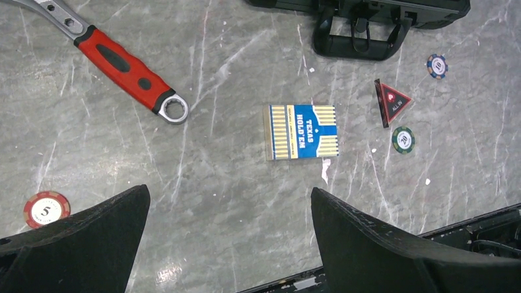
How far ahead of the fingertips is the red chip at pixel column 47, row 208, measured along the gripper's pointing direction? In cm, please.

5.8cm more.

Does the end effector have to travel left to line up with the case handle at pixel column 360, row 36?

Nope

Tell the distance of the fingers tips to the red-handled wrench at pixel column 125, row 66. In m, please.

0.220m away.

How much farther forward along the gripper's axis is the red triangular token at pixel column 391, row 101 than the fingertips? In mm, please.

About 242mm, forward only.

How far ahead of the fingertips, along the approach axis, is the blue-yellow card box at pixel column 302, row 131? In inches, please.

6.5in forward.

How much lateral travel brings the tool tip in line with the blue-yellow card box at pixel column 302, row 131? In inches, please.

Around 3.2in right.

